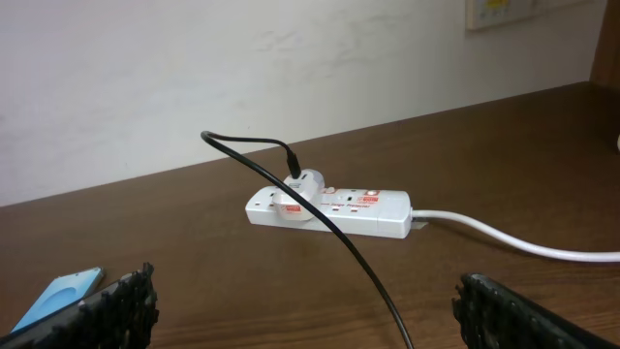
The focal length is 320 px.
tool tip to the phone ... 41.0 cm.
